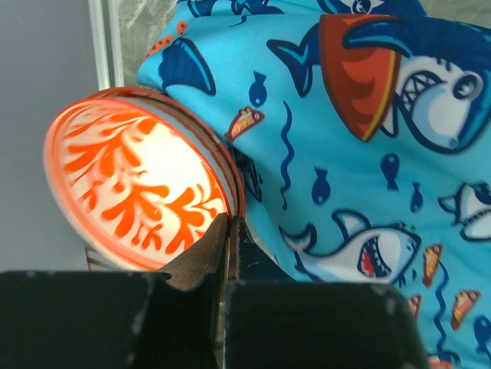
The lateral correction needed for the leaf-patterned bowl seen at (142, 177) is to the left.
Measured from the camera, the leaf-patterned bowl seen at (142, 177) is 7in away.
